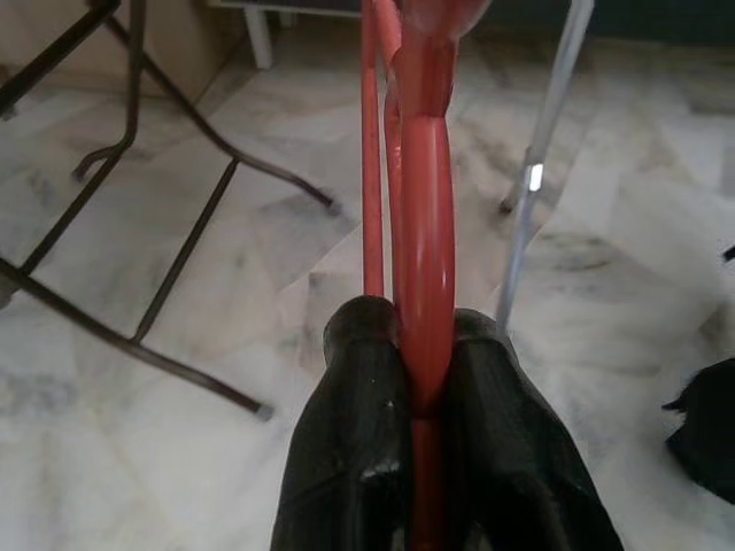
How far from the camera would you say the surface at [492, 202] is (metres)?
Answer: 1.013 m
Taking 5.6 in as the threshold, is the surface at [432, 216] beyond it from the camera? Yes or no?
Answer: no
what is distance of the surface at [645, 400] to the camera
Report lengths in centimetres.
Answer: 77.9 cm
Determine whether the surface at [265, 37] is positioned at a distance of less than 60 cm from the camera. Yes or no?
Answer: no
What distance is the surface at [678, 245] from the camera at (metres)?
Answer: 0.935 m
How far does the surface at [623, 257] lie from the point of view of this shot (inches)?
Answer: 36.2 in
